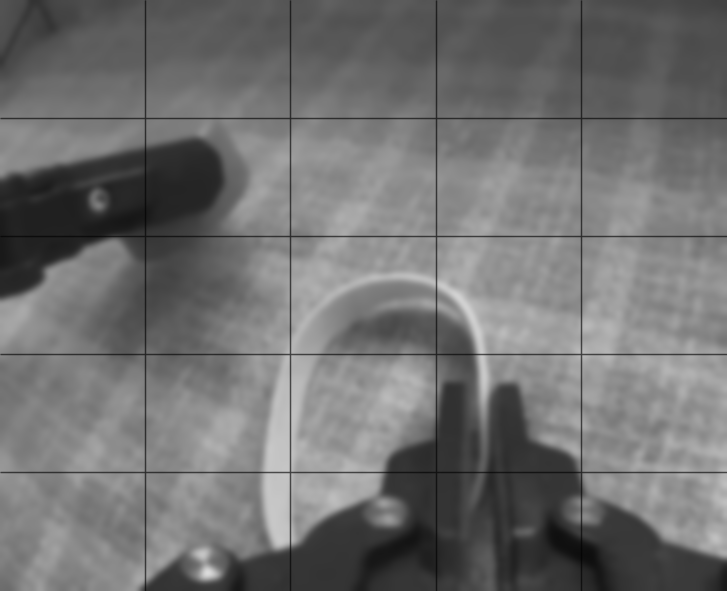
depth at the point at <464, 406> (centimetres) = 11
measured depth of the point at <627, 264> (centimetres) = 13
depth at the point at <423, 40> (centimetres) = 21
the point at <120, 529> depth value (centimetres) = 13
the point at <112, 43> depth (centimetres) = 34
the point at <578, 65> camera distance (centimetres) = 18
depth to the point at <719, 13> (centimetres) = 17
